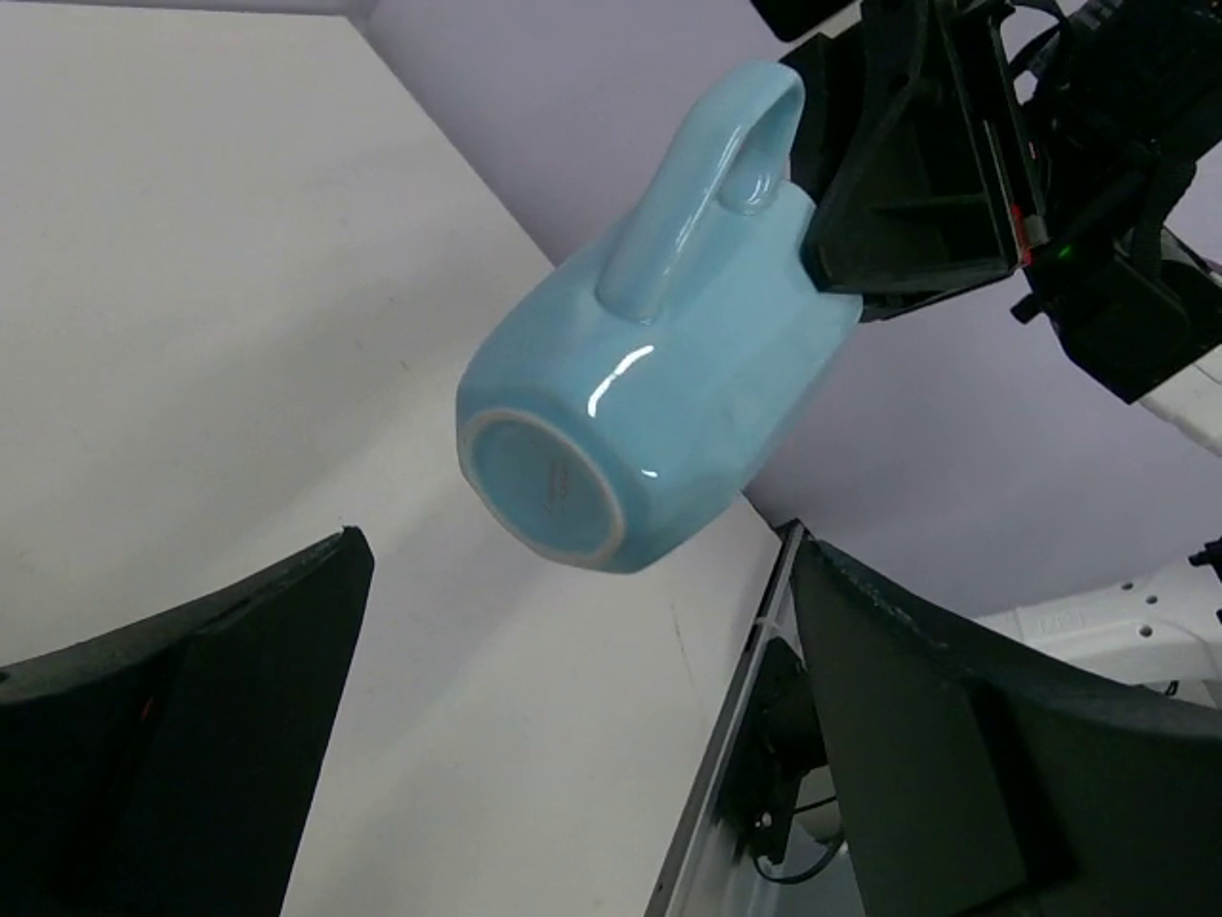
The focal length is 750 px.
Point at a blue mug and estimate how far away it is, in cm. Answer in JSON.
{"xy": [642, 383], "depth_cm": 16.4}
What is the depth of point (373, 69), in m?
0.714
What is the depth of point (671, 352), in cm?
16.8
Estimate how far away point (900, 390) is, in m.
0.745
